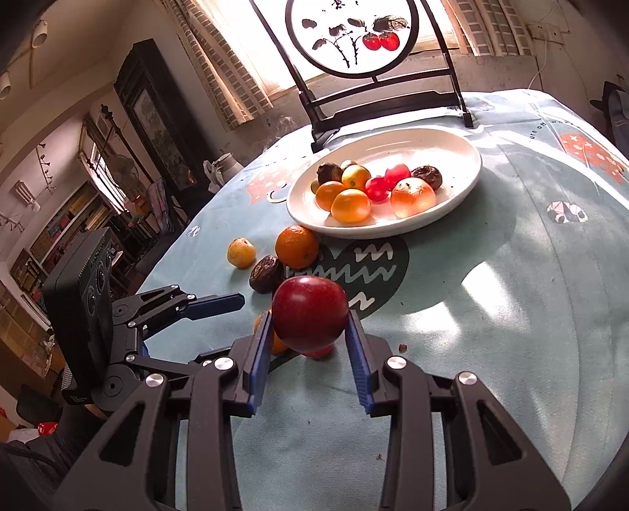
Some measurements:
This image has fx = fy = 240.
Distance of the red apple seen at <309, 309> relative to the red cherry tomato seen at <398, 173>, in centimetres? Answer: 19.3
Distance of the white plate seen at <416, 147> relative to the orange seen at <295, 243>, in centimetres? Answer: 25.1
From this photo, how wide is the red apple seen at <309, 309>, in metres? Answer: 0.037
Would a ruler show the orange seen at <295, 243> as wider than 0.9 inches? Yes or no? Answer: Yes.
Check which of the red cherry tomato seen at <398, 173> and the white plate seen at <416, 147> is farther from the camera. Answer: white plate
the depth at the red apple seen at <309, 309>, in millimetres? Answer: 108
